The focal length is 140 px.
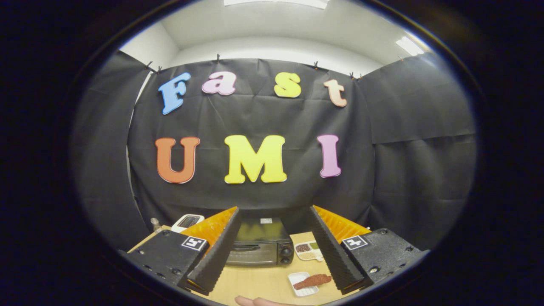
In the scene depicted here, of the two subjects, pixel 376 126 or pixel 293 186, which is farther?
pixel 376 126

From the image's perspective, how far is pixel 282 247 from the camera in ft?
1.029

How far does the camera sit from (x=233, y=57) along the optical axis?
2.371 ft

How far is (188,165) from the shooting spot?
0.633 metres

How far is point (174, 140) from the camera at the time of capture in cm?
62.1

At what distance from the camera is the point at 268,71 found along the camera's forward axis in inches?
30.55

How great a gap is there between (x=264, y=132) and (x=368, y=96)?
0.938m

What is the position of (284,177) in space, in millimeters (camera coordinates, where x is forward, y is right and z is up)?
(735, 45, -138)

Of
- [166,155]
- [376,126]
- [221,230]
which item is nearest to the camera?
[221,230]

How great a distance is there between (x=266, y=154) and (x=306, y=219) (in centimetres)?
49.9

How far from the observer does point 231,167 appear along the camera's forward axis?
68.8cm

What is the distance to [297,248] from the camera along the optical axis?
1.596ft

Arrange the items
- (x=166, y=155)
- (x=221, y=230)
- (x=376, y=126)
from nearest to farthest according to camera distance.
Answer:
1. (x=221, y=230)
2. (x=166, y=155)
3. (x=376, y=126)

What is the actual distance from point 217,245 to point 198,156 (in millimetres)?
695

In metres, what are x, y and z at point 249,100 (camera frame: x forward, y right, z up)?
(0.737, -0.157, 0.373)

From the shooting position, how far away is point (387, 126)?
2.305 ft

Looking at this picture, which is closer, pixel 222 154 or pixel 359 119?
pixel 222 154

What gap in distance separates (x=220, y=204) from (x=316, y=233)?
0.665m

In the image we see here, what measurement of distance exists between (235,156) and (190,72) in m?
0.810

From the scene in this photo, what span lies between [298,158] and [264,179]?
9.06 inches

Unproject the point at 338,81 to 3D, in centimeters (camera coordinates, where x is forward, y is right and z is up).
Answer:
(89.8, 52.7, 71.3)

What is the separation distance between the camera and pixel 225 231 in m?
0.089

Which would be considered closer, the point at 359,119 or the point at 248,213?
the point at 248,213
